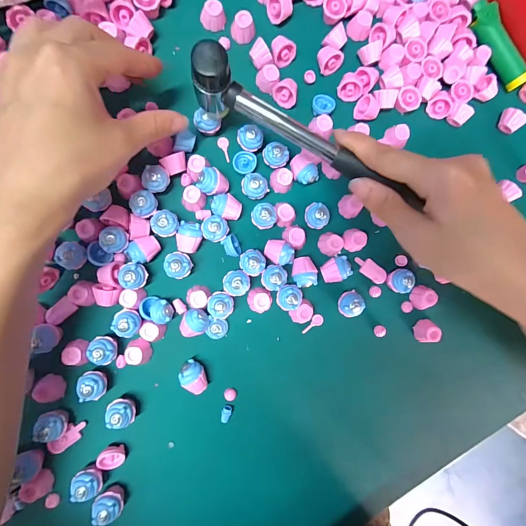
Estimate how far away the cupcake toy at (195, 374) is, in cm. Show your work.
Endpoints: (193, 359), (193, 394)
Real span ≈ 2.8 cm
Apparent span = 394 - 359 = 35 px
Focal length ≈ 310 px
Depth = focal length × real span / apparent span = 310 × 2.8 / 35 = 24.8 cm
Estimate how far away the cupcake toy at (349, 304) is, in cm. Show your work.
Endpoints: (352, 290), (352, 317)
Real span ≈ 2.3 cm
Apparent span = 317 - 290 = 27 px
Depth = focal length × real span / apparent span = 310 × 2.3 / 27 = 26.4 cm
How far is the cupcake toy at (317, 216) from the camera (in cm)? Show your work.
Endpoints: (317, 202), (317, 230)
Real span ≈ 2.3 cm
Apparent span = 230 - 202 = 28 px
Depth = focal length × real span / apparent span = 310 × 2.3 / 28 = 25.5 cm
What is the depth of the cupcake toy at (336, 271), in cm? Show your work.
Endpoints: (321, 274), (351, 264)
Real span ≈ 2.6 cm
Apparent span = √((351 - 321)² + (274 - 264)²) = 32 px
Depth = focal length × real span / apparent span = 310 × 2.6 / 32 = 25.2 cm
